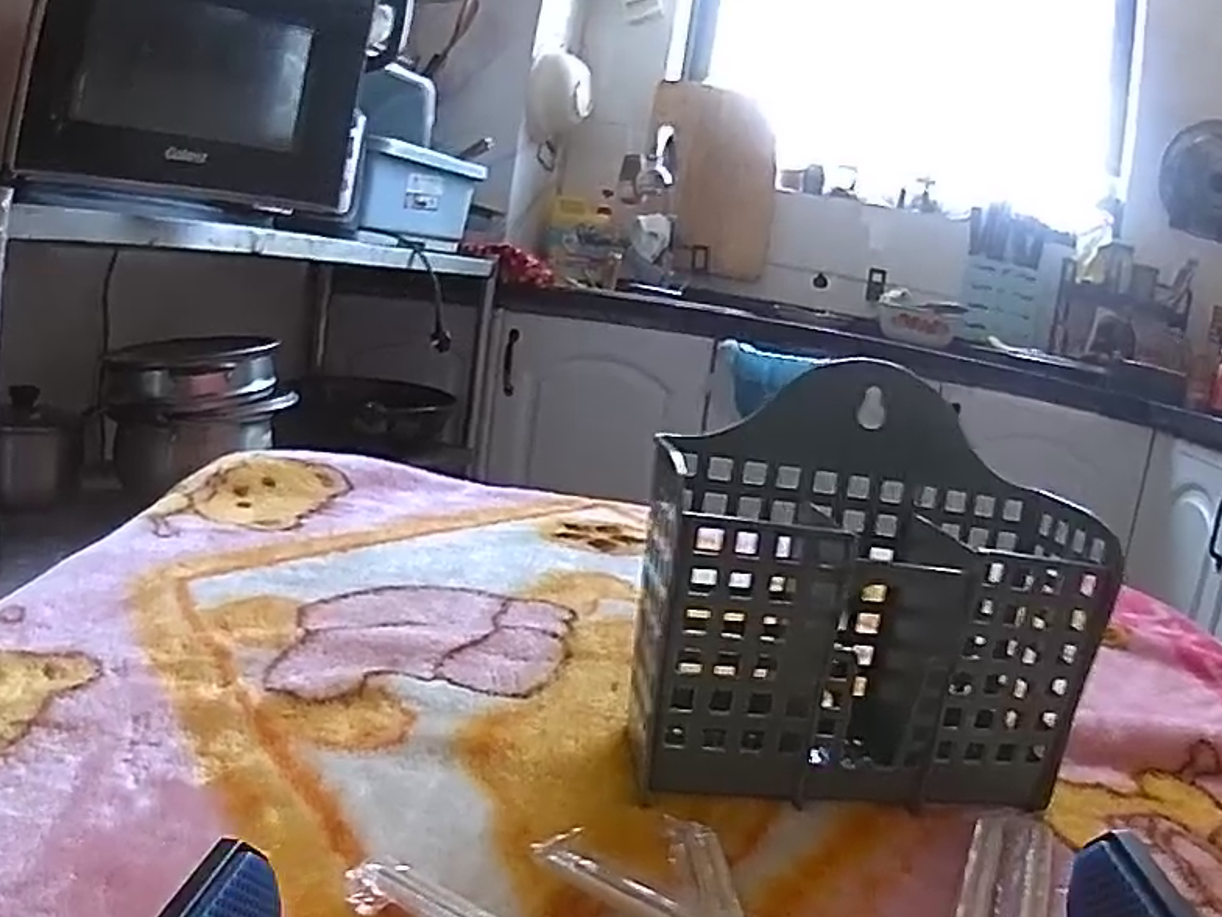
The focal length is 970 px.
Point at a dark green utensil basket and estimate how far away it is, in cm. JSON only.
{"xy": [872, 618], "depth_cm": 34.8}
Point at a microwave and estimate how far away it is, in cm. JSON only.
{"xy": [92, 55], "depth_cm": 65.4}
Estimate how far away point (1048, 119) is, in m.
2.04
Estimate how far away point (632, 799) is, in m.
0.34
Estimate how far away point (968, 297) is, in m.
2.07
